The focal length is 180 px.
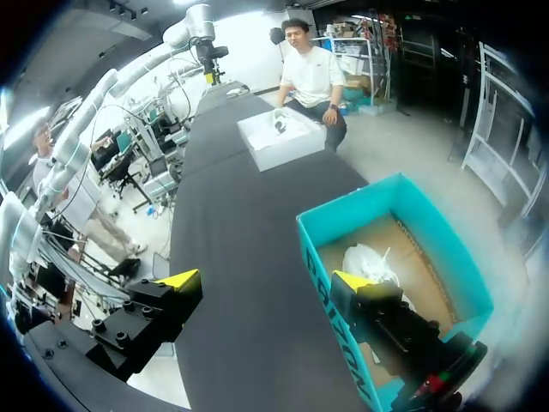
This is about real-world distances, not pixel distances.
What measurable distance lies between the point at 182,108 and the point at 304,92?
3642 millimetres

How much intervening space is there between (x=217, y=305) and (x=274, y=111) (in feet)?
2.928

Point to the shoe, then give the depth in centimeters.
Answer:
(369, 261), 30.4 centimeters

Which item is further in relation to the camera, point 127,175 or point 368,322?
point 127,175

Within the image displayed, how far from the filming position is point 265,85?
414.0 cm

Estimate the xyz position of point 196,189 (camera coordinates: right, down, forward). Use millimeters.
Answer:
(-313, -81, 735)

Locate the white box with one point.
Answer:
[280, 141]

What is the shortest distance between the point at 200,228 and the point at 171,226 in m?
0.147

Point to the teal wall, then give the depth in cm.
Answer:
(314, 260), 28.5 cm

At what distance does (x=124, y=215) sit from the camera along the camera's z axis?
219.5 cm

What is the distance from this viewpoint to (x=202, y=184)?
748mm

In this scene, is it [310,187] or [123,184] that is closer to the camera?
[310,187]

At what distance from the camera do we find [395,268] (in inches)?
13.38

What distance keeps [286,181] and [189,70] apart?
1567 millimetres

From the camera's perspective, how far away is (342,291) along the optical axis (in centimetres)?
9.3

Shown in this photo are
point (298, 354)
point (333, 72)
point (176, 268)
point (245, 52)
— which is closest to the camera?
point (298, 354)

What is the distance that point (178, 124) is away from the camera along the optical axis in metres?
2.997

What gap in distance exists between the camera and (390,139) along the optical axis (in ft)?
6.260

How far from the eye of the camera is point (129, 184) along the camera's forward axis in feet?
9.464

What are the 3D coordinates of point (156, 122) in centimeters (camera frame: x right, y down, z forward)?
(-223.2, -170.6, 280.7)
